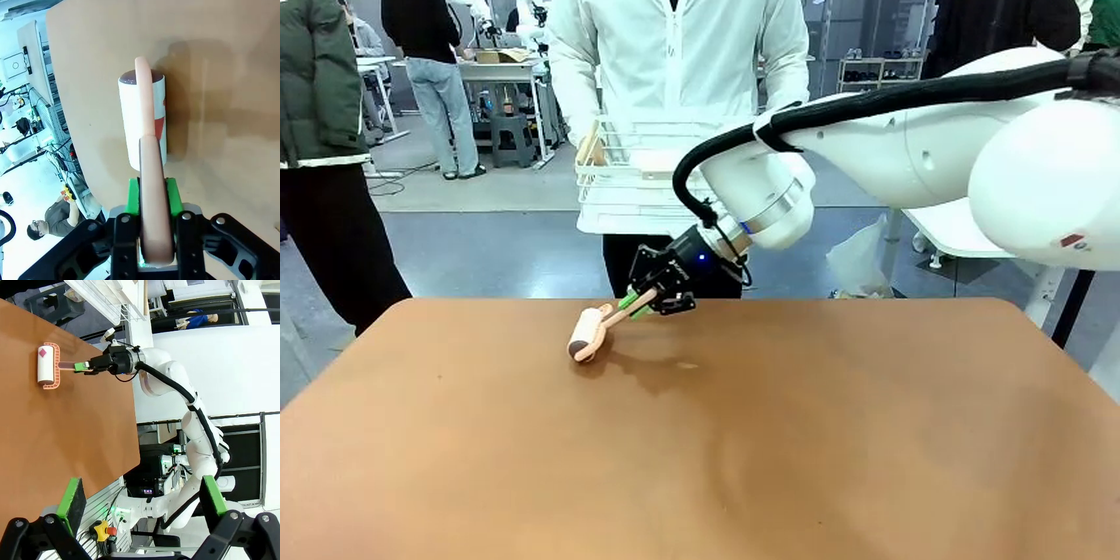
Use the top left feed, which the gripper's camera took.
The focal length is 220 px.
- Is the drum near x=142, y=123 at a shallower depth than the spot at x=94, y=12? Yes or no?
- Yes.
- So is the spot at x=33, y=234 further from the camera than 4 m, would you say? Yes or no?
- No.
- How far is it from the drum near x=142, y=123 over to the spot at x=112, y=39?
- 0.146 m.
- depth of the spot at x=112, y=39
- 0.253 m.
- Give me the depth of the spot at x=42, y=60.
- 1.260 m.
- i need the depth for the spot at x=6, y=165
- 1.444 m.
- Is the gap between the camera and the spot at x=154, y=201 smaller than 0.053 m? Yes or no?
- No.
